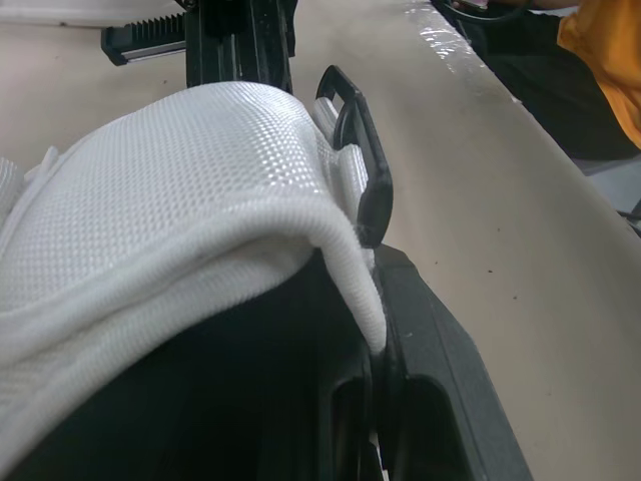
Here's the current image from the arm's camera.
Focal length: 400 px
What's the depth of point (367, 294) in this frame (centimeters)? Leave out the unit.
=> 6.0
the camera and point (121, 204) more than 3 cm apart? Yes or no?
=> Yes
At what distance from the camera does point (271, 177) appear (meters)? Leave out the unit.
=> 0.058
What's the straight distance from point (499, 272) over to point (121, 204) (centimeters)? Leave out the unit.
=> 12.4
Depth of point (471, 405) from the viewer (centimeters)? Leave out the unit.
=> 5.4
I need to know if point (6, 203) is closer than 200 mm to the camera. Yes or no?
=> Yes
